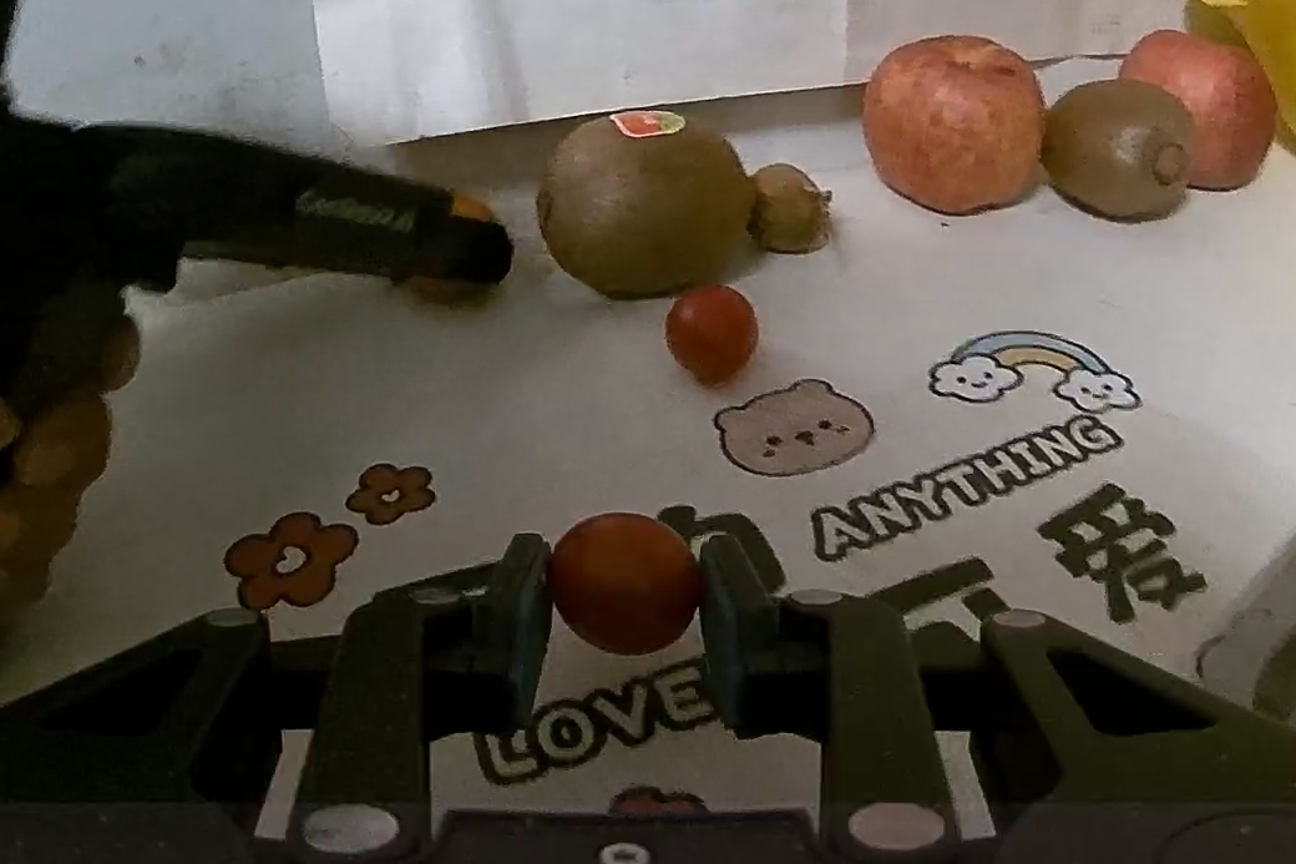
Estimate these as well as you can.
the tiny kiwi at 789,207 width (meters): 0.025
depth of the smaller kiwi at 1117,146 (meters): 0.285
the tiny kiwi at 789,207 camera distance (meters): 0.287
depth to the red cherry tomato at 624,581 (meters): 0.123
